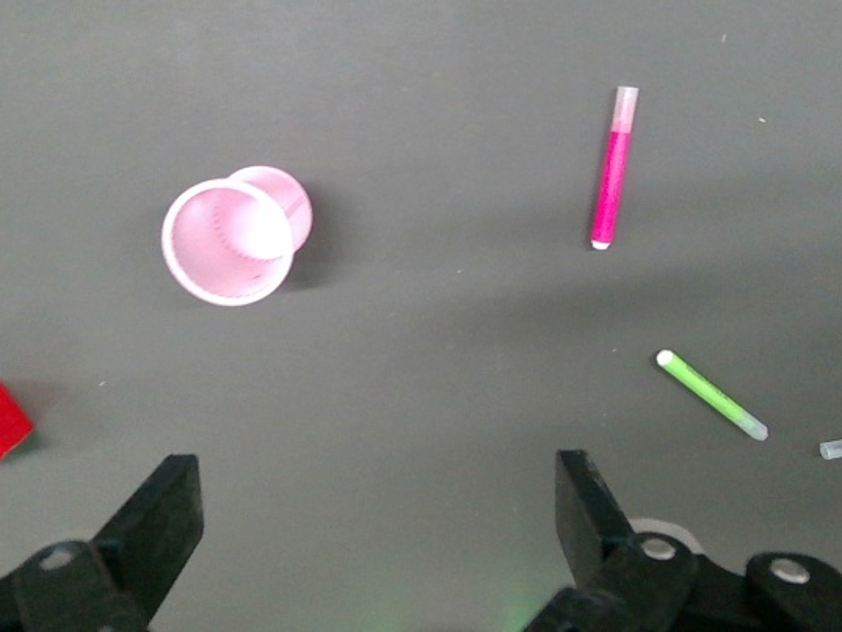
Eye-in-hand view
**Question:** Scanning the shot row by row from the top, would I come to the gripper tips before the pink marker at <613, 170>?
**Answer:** No

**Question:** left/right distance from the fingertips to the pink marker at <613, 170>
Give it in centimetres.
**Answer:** Right by 17 centimetres

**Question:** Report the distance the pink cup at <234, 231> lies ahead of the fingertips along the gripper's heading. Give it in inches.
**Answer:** 14 inches

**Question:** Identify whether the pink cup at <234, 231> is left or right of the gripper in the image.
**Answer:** Left

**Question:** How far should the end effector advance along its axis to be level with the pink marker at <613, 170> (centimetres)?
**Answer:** 34 centimetres

